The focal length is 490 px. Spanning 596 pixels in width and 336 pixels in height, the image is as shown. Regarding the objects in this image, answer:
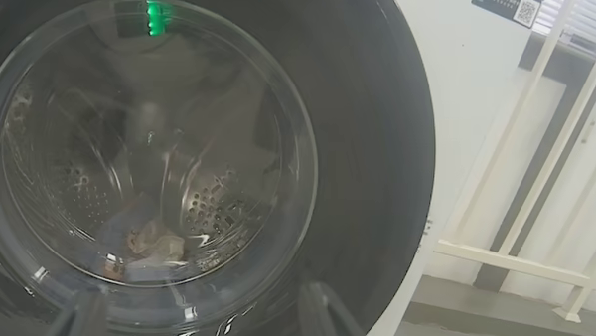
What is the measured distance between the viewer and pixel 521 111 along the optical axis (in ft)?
5.371

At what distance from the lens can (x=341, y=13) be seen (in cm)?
38.6

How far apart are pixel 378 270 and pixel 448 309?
1.241 m

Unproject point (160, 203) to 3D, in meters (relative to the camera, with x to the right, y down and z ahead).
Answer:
(-0.125, 0.032, 0.433)

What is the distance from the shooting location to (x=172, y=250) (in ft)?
1.470

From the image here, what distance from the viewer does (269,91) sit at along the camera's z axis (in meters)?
0.417

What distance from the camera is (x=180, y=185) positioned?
0.433 metres

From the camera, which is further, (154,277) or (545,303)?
(545,303)

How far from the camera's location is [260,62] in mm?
408

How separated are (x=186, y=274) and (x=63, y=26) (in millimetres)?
244

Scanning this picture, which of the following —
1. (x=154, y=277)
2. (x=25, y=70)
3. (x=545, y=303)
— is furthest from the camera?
(x=545, y=303)

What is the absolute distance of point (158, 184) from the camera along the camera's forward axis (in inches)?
16.87

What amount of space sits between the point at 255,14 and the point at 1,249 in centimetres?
29.6

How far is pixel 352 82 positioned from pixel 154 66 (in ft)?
0.521

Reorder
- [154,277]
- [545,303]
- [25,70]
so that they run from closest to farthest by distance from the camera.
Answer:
[25,70] → [154,277] → [545,303]

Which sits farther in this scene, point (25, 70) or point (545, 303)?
point (545, 303)

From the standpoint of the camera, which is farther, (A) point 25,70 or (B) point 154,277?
(B) point 154,277

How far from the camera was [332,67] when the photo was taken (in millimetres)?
406

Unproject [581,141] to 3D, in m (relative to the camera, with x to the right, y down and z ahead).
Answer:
(0.944, -0.076, 1.805)

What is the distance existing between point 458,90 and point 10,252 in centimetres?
43.1

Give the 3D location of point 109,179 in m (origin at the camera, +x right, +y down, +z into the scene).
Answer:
(-0.166, 0.009, 0.418)

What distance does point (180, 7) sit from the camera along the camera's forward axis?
1.259 ft

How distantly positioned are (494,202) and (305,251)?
1444mm
